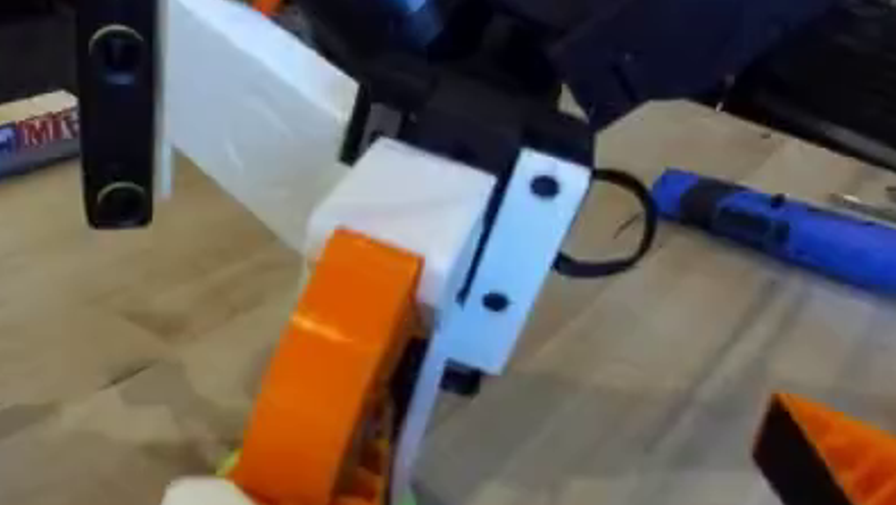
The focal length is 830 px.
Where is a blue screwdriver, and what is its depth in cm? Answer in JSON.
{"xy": [867, 253], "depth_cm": 58.8}
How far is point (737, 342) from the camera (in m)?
0.53
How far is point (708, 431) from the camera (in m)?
0.46
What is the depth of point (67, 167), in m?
0.60
